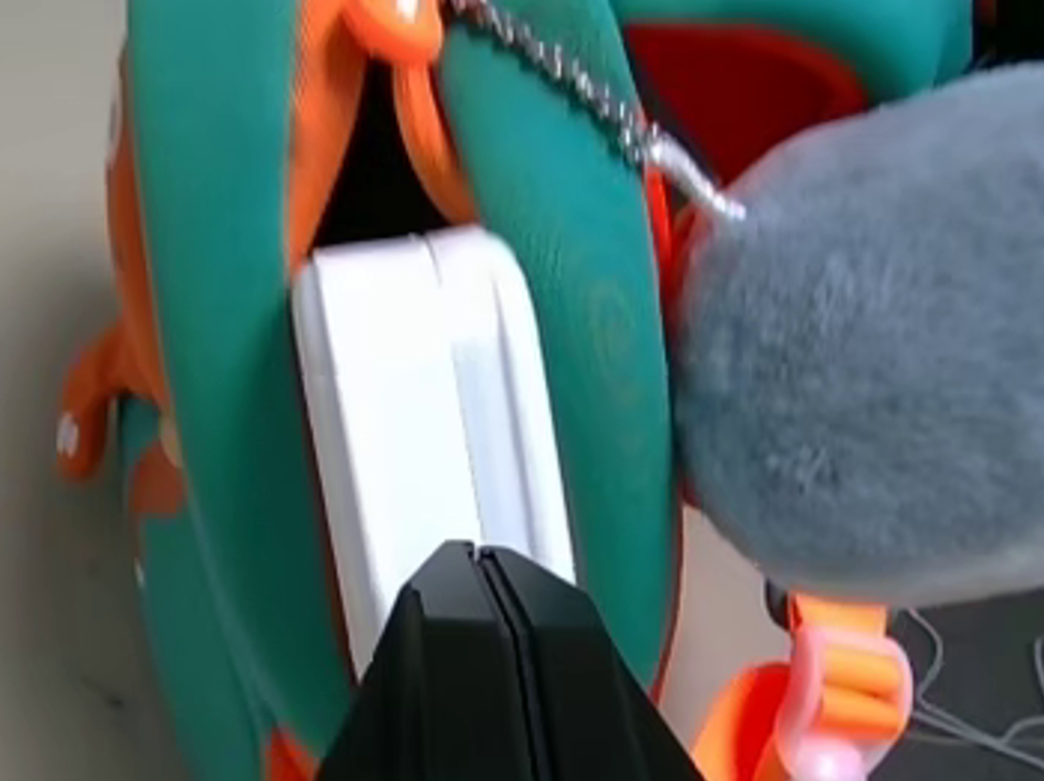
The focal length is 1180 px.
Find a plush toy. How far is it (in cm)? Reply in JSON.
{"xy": [1000, 338], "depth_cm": 15.0}
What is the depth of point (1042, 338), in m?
0.147
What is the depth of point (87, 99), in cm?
49.0
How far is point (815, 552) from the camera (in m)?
0.170
